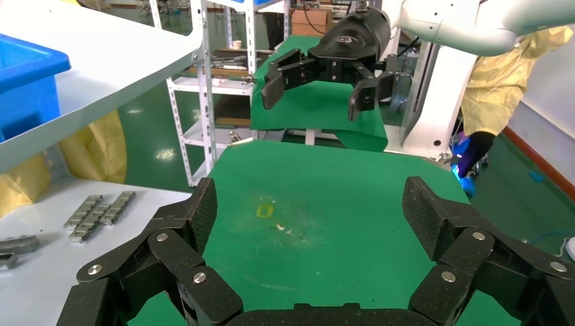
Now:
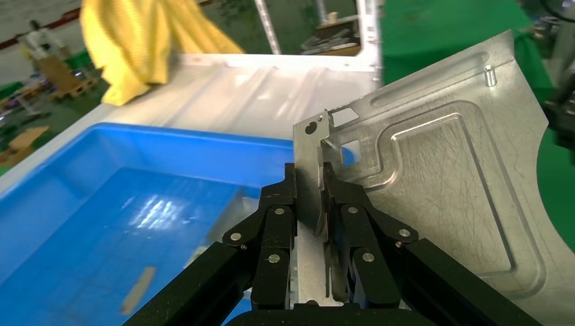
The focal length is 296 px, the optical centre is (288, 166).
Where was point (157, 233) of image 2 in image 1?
out of view
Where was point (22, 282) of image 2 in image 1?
out of view
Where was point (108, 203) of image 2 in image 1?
out of view
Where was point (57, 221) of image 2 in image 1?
out of view
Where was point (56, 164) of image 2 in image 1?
out of view
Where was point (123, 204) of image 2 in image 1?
out of view
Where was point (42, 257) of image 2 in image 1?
out of view
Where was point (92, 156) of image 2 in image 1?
out of view
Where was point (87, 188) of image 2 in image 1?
out of view
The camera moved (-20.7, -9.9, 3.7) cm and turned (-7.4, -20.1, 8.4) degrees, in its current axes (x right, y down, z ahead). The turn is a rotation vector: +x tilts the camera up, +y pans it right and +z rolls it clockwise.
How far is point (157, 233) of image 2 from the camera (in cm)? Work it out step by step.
Match in image 1: out of view, so can't triangulate
Depth ≈ 40.1 cm
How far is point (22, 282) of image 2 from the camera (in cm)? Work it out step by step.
Match in image 1: out of view, so can't triangulate
Depth ≈ 39.0 cm
